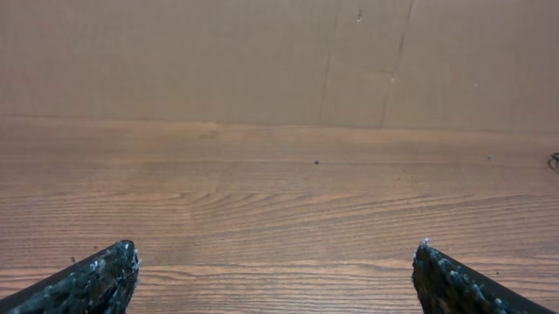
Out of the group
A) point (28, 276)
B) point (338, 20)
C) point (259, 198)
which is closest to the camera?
point (28, 276)

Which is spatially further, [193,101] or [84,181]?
[193,101]

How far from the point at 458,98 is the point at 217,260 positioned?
0.634m

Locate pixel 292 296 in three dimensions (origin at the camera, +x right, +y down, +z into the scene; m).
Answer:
(0.011, 0.132, 0.270)

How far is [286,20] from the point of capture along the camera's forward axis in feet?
1.765

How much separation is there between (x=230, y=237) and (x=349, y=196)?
0.185 metres

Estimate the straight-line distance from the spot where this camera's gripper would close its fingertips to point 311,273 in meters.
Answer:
0.220

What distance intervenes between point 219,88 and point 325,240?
391 millimetres

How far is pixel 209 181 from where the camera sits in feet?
1.381

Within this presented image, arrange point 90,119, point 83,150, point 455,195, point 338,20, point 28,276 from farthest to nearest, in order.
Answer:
point 90,119 → point 338,20 → point 83,150 → point 455,195 → point 28,276

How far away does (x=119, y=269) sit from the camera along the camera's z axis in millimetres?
84

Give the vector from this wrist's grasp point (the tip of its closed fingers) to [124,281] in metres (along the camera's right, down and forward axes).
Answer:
(-0.047, 0.004, -0.009)

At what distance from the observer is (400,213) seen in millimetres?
390

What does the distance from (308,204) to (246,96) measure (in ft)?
1.000

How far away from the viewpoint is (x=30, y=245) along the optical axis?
0.298 meters

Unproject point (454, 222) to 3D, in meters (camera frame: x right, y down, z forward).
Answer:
(0.235, 0.088, 0.380)

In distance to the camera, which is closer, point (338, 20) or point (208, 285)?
point (208, 285)

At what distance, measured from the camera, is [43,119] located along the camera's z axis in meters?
0.567

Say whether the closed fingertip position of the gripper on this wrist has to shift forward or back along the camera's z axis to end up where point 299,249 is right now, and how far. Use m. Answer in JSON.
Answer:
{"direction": "forward", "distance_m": 0.226}

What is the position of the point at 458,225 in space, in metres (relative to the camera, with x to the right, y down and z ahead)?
(0.239, 0.091, 0.377)

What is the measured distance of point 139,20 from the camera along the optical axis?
51.6cm

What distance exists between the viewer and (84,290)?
2.73 inches

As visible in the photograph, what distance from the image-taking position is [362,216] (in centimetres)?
37.8

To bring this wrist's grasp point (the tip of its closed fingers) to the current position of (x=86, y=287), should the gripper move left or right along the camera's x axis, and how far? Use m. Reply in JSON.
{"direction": "left", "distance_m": 0.047}

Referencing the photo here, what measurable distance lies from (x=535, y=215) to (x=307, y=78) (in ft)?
1.453

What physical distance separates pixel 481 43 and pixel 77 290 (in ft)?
2.470

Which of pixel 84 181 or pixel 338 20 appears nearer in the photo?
pixel 84 181
